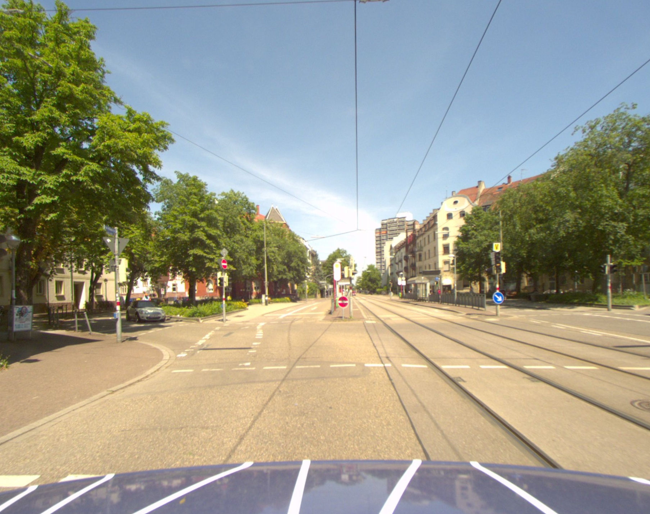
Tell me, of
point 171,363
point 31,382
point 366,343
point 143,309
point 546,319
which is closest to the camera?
point 31,382

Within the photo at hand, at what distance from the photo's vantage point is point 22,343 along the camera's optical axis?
35.3ft

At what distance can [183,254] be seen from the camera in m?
26.6

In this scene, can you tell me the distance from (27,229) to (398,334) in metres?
16.6

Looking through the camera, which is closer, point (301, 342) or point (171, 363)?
point (171, 363)

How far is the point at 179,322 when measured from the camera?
66.5 ft

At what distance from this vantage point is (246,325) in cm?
1761

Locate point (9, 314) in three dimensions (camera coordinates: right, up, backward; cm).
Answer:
(-1084, -197, -1042)

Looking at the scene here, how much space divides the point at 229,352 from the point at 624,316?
2063 centimetres

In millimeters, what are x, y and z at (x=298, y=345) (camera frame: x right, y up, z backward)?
(-893, -2880, -10210)

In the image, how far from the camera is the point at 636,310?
65.8 feet

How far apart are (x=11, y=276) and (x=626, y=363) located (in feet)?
69.0

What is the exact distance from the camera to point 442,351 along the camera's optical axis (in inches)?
349

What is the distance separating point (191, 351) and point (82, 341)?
5.79 m

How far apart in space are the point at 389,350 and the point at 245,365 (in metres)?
3.98

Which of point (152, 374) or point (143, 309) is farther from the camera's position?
point (143, 309)

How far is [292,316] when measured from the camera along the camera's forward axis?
2292 cm

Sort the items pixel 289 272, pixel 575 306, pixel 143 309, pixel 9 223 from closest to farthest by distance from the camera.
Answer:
1. pixel 9 223
2. pixel 143 309
3. pixel 575 306
4. pixel 289 272

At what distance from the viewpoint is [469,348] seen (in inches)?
364

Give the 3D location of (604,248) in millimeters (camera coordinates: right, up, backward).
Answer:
(19426, 396, -24372)

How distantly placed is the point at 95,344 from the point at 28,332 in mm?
2110

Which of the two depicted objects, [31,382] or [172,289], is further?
[172,289]

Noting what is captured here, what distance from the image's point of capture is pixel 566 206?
23414 mm
